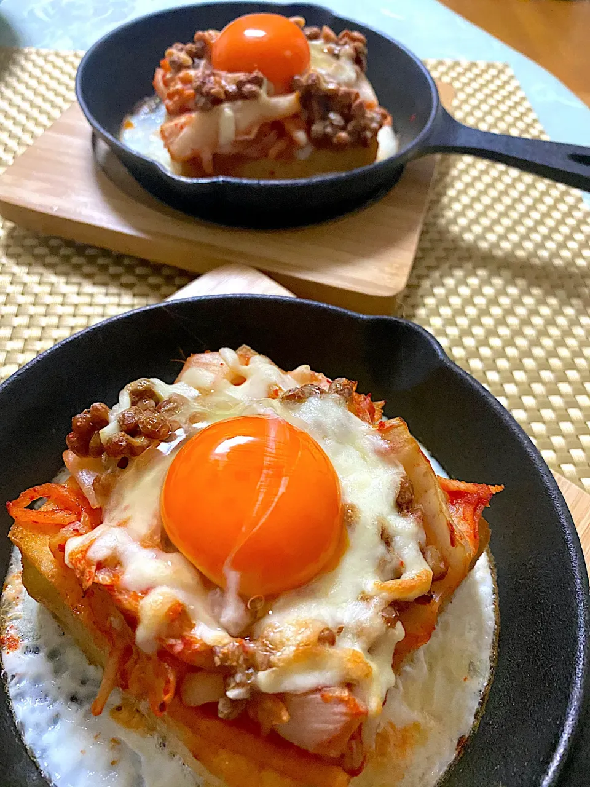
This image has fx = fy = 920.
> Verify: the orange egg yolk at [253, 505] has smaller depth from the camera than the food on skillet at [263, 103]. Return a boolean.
True
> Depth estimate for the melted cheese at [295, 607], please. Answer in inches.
About 7.5 inches
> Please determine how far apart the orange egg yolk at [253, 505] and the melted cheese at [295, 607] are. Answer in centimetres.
About 2.3 centimetres
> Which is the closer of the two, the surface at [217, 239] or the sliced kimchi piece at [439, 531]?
The sliced kimchi piece at [439, 531]
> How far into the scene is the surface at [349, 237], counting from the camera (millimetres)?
About 345 millimetres
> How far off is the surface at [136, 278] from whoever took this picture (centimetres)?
About 34.7 centimetres
